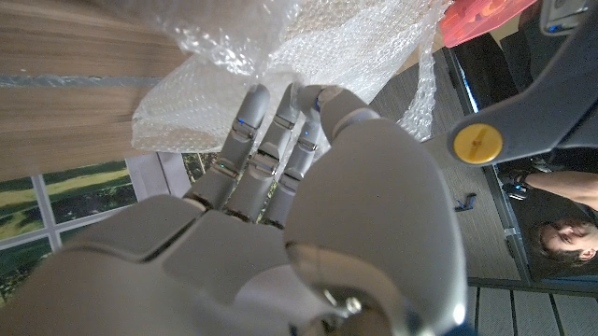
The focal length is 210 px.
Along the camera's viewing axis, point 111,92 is 0.2 m out.
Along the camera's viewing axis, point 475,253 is 1.7 m out.
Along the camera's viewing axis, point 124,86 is 0.2 m out.
